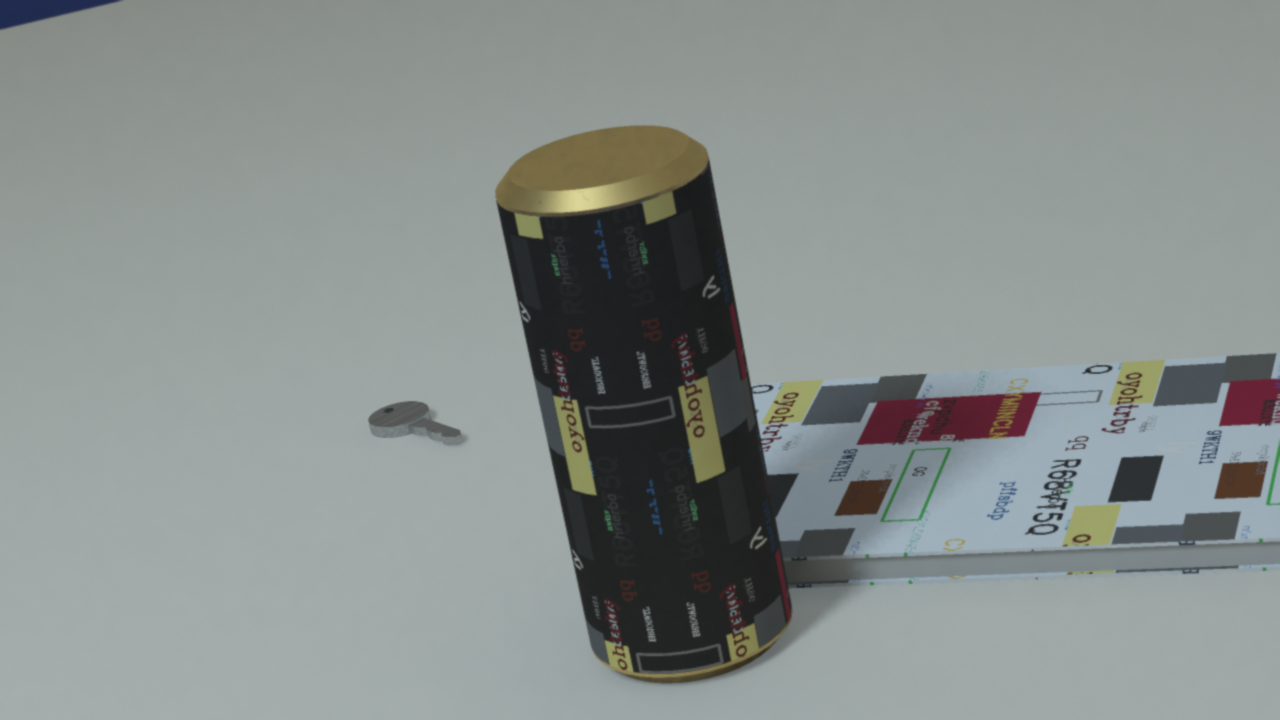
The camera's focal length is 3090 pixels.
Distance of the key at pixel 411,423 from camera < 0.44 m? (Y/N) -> N.
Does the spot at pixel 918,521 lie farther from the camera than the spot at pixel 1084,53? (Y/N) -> N.
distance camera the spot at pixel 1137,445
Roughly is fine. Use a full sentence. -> The camera depth at the spot at pixel 1137,445 is 0.84 m.
